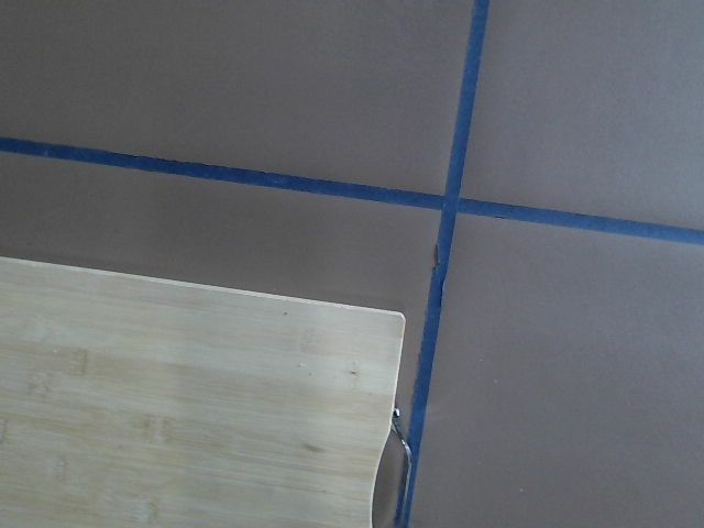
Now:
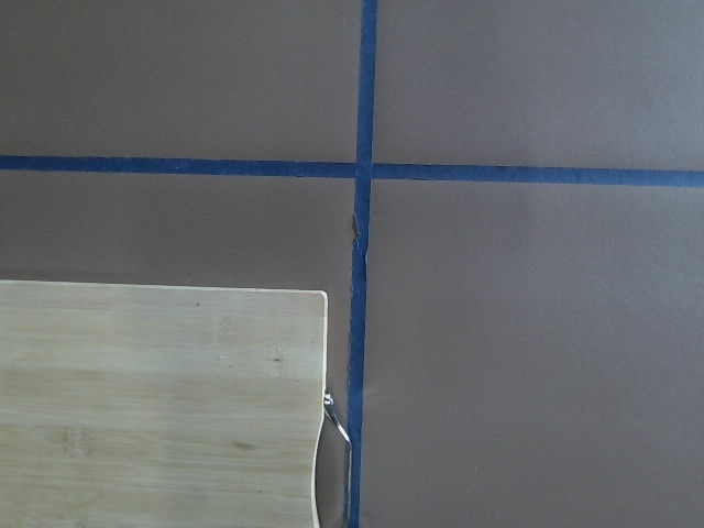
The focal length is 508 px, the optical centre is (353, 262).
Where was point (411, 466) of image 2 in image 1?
[463, 482]
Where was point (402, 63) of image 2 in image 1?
[498, 107]
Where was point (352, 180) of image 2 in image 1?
[439, 212]
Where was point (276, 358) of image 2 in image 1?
[353, 371]
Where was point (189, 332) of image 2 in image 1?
[274, 339]
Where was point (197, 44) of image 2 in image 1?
[306, 67]
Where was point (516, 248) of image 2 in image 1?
[584, 291]
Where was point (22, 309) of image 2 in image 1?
[117, 300]
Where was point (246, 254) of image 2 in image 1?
[332, 270]
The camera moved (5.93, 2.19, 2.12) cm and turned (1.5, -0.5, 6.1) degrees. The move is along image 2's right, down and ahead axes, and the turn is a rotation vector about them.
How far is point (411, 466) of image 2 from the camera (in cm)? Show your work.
Match in image 1: (463, 482)
Lens distortion: small
Without the rotation = (463, 482) rotated by (-1.5, 0.5, -6.1) degrees = (493, 485)
Disparity in x = 493 - 411 = 82 px
Pixels from centre = 493 - 353 = 140 px
Depth = (focal length × move right - pixels from centre × move ahead) / disparity = (508 × 5.93 - 140 × 2.12) / 82 = (3012.44 - 296.8) / 82 = 2715.64 / 82 = 33.1 cm
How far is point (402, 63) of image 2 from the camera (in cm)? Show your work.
Match in image 1: (498, 107)
Lens distortion: small
Without the rotation = (498, 107) rotated by (-1.5, 0.5, -6.1) degrees = (485, 106)
Disparity in x = 485 - 402 = 83 px
Pixels from centre = 485 - 353 = 132 px
Depth = (focal length × move right - pixels from centre × move ahead) / disparity = (508 × 5.93 - 132 × 2.12) / 83 = (3012.44 - 279.84) / 83 = 2732.6 / 83 = 32.9 cm
